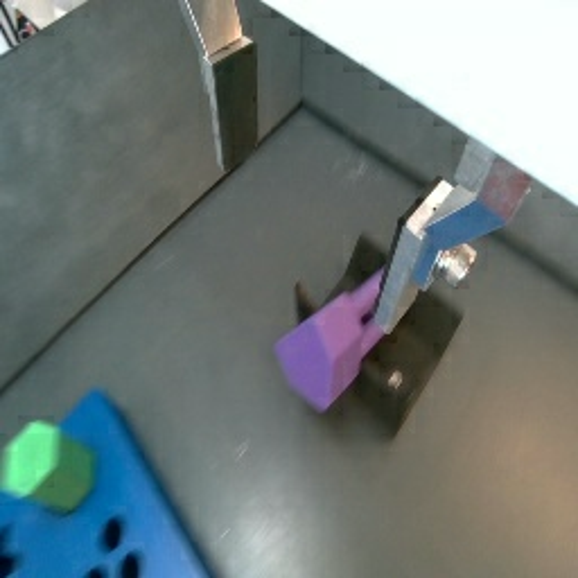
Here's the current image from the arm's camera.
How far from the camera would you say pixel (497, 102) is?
about 2.6 in

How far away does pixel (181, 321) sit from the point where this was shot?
about 15.9 in

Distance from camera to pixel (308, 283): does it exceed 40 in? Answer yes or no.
no

